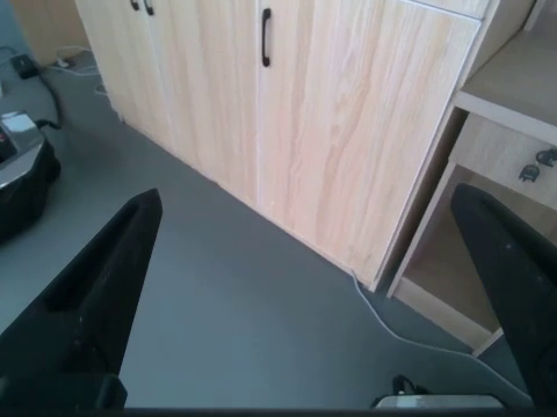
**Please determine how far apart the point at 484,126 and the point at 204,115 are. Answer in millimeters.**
687 millimeters

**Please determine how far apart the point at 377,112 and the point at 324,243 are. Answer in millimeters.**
425 millimeters

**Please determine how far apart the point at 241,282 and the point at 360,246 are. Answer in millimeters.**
336 millimeters

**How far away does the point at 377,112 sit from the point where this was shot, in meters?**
0.716 meters

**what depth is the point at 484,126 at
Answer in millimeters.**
625 millimeters

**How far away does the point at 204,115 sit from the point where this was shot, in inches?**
41.0 inches

